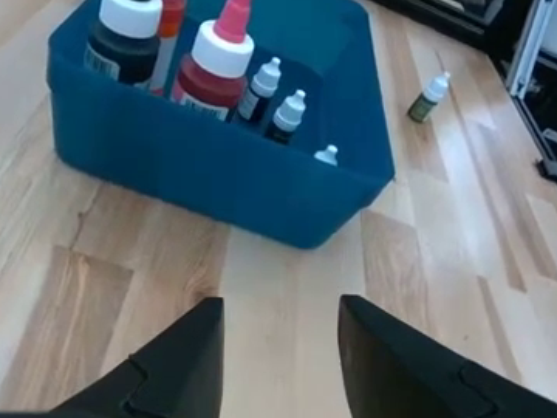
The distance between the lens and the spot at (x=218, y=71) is 0.238 meters.
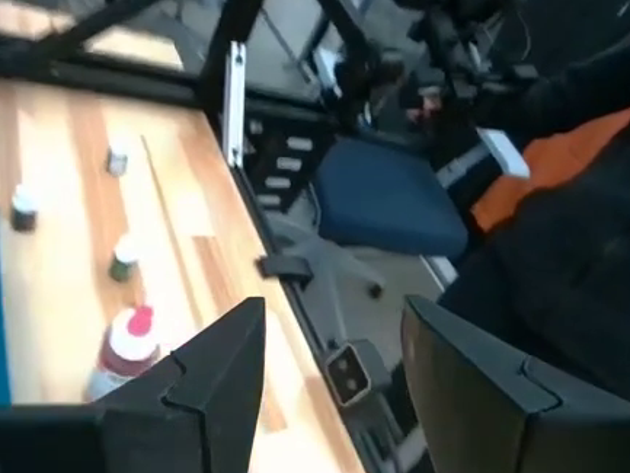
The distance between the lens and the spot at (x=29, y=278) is 0.369 meters.
